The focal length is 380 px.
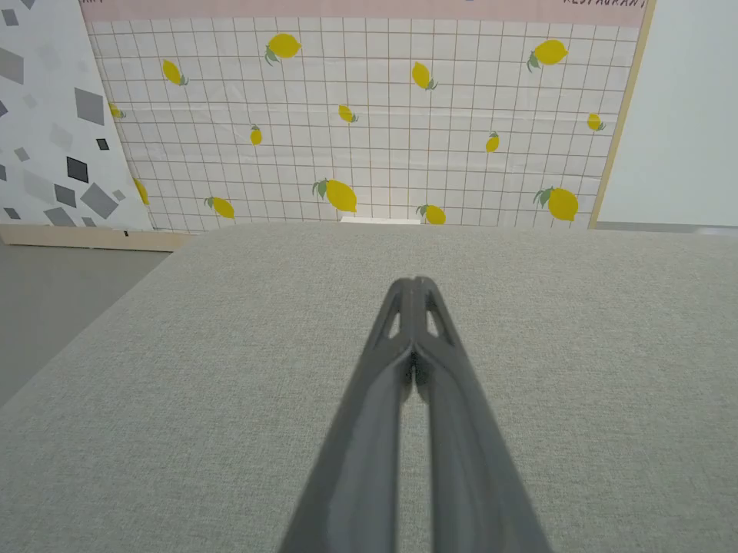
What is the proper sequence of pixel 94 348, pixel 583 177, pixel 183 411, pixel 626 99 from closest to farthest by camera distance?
pixel 183 411 < pixel 94 348 < pixel 626 99 < pixel 583 177

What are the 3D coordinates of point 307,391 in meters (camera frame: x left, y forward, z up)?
(0.042, 0.270, -0.080)

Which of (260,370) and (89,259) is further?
(89,259)

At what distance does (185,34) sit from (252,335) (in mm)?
851

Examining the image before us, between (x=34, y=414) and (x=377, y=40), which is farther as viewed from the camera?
(x=377, y=40)

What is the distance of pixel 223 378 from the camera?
288 millimetres

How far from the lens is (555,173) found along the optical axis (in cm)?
90.0

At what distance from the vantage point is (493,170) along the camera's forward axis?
0.92 meters

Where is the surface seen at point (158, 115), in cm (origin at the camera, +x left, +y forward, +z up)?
(52.8, 96.0, 40.6)

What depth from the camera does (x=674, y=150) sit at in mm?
983

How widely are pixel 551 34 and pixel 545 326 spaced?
0.75m

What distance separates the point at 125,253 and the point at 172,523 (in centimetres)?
122.2

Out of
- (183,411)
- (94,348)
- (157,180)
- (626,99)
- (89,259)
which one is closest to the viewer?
(183,411)

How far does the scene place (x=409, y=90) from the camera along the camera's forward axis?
84.4 centimetres

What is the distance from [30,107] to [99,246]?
0.43 meters

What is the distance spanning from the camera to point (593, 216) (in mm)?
944

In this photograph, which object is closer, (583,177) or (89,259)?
(583,177)

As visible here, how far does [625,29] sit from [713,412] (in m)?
0.85

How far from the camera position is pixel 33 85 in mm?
949

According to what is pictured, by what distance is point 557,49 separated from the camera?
0.76 m

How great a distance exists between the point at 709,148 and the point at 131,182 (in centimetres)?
164.9

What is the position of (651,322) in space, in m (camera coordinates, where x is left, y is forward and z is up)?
(-0.239, 0.297, -0.039)

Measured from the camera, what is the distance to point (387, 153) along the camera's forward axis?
0.93 metres
